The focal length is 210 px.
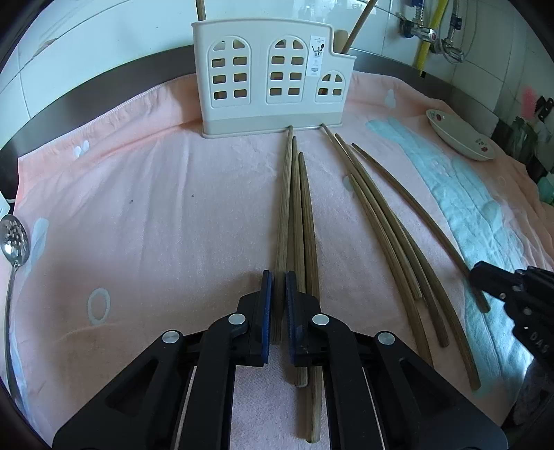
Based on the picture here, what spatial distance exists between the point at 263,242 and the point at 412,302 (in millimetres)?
112

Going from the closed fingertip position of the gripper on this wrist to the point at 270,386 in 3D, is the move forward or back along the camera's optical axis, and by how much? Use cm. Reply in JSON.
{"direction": "back", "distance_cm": 4.3}

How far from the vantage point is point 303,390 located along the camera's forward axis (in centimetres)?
8.7

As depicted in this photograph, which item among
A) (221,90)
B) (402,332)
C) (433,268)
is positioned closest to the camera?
(402,332)

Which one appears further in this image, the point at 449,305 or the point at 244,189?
the point at 244,189

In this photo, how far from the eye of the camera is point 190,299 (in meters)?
0.12

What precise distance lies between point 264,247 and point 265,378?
0.272 feet

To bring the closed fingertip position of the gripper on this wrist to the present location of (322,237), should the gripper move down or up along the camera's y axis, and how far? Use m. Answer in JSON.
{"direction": "up", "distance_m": 0.025}

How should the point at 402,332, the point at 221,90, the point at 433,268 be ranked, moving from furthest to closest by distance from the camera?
1. the point at 221,90
2. the point at 433,268
3. the point at 402,332

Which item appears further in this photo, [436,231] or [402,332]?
[436,231]

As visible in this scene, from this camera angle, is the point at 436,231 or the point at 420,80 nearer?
the point at 436,231

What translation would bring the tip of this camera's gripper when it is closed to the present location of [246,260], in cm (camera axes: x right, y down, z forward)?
(-2.1, -1.1, 0.5)

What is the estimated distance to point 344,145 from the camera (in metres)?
0.23

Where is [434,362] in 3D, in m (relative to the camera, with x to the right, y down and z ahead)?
(0.102, 0.091, 0.089)

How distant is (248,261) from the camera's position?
134 mm

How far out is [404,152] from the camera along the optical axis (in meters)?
0.25

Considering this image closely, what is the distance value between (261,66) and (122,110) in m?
0.20

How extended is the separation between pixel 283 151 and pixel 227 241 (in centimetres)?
12.1

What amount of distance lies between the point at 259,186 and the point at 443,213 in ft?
0.63

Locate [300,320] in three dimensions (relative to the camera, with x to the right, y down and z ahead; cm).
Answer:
(0.8, 3.9, 8.1)

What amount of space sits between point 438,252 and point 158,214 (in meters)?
0.24

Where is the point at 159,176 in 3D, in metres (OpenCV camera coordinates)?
(-0.118, -0.046, 0.182)

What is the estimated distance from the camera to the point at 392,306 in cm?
11.8

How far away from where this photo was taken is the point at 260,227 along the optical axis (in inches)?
5.98

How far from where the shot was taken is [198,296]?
117mm

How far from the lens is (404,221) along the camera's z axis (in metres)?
0.17

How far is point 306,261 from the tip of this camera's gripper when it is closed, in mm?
22
